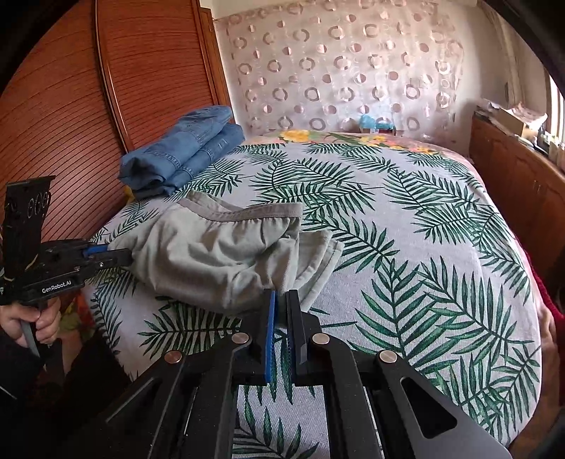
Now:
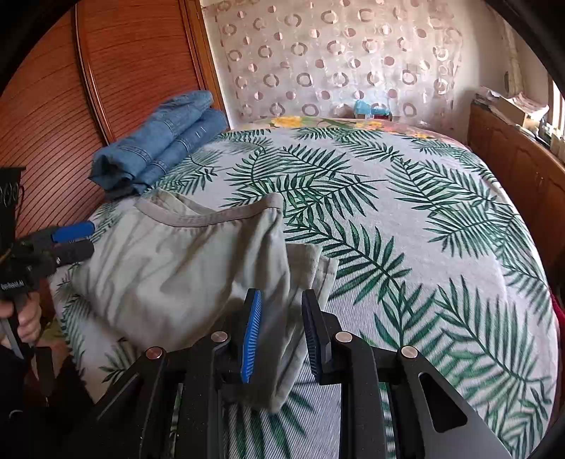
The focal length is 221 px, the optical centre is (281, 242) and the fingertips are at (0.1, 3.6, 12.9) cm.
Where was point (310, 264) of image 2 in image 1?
[324, 240]
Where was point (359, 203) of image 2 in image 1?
[360, 205]
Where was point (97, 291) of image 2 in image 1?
[137, 270]
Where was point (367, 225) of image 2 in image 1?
[366, 220]
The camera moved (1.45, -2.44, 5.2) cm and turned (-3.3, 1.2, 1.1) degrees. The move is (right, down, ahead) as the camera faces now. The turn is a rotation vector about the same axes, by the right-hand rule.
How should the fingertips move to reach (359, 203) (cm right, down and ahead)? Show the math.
Same point in image 1: (360, 205)
Lens distortion: too large to triangulate
Estimated depth ≈ 19.4 cm
Right of the camera ≈ 7.2 cm
Down from the camera ≈ -3.6 cm
Offset = (right, down, depth) − fingertips = (7.2, -3.6, 19.4) − (0.1, 3.6, 12.9) = (7.1, -7.2, 6.5) cm
Would closing now pinch that exact spot? no
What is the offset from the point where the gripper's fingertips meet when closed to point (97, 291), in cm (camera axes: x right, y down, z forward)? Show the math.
Same point in image 1: (137, 270)
Lens distortion: too large to triangulate
Estimated depth ≈ 13.5 cm
Right of the camera ≈ -15.7 cm
Down from the camera ≈ 4.2 cm
Offset = (right, down, depth) − fingertips = (-15.7, 4.2, 13.5) − (0.1, 3.6, 12.9) = (-15.8, 0.6, 0.6) cm
Would closing now pinch that exact spot? no
